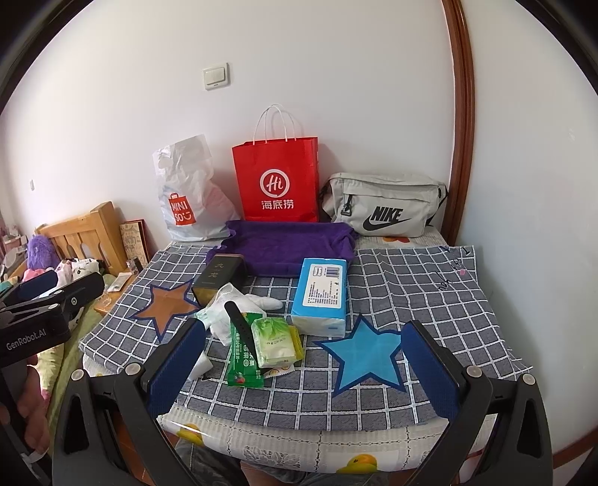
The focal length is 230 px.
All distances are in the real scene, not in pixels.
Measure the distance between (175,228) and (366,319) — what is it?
2.054ft

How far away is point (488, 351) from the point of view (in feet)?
0.96

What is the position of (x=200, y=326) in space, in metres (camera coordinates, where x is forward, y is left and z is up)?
(0.101, 0.050, -0.035)

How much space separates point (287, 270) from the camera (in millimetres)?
514

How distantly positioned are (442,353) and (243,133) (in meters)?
0.77

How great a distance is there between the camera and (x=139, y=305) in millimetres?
448

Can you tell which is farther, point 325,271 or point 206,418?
point 325,271

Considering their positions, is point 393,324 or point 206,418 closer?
point 206,418

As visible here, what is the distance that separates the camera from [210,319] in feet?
1.27

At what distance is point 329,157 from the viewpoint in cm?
69.2

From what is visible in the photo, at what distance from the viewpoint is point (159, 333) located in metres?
0.39

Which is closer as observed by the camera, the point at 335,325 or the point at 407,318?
the point at 335,325

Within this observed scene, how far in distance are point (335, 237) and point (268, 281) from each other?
23.3 centimetres

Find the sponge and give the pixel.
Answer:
(200, 364)

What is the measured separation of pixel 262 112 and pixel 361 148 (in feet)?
1.10

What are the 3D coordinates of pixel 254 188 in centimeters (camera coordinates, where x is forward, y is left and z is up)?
(64.5, 14.5, 19.2)

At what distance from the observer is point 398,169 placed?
0.69m

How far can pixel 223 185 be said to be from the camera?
764 millimetres
